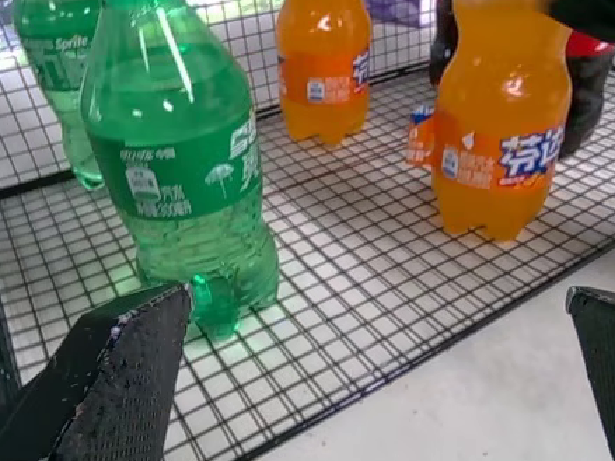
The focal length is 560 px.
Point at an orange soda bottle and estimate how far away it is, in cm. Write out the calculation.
Position in the image: (496, 131)
Opposite edges: (438, 82), (569, 106)
Size in pixels = √((569 - 438)² + (106 - 82)²) = 133 px
Real size ≈ 6.3 cm
Depth = focal length · real size / size in pixels = 560 · 6.3 / 133 = 26.5 cm
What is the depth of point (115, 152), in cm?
19.9
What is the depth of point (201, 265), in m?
0.232
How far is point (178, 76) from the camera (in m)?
0.192
